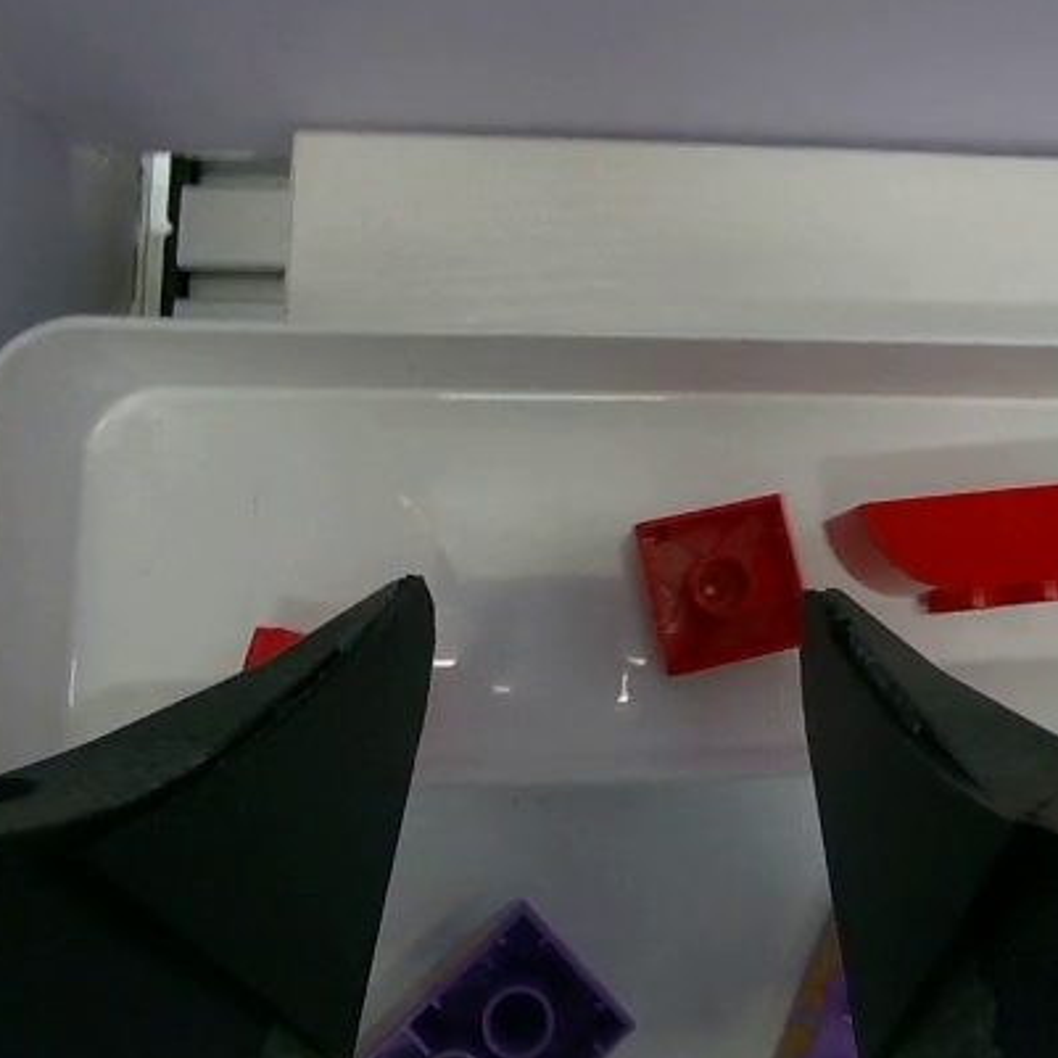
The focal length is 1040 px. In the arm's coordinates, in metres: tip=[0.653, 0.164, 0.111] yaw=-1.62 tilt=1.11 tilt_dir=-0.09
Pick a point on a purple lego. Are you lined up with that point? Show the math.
Purple lego: pixel (518, 1022)
Spot straight below the gripper: (599, 644)
Offset right in the picture ≈ -0.013 m
Offset up in the picture ≈ -0.073 m
Picture right, in the arm's axes = (cos(yaw), sin(yaw)) = (cos(-1.62), sin(-1.62)) = (-0.049, -0.999)
Picture up, in the arm's axes = (-sin(yaw), cos(yaw)) = (0.999, -0.049)
Move = offset right × picture right + offset up × picture up = -0.013 × (-0.049, -0.999) + (-0.073) × (0.999, -0.049) = (-0.072, 0.017) m
New position = tip + move = (0.653, 0.164) + (-0.072, 0.017) = (0.581, 0.181) m
Distance to move = √((-0.072)² + 0.017²) = 0.074 m
Lined up (within 0.02 m)? 0.074 ≥ 0.02, so no
